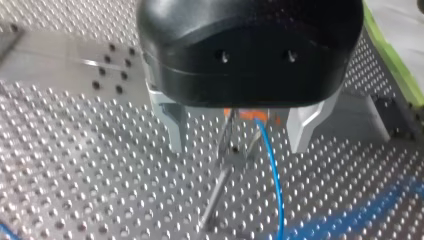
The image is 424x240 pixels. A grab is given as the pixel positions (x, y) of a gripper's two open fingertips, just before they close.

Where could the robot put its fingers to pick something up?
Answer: [[199, 172], [252, 175]]

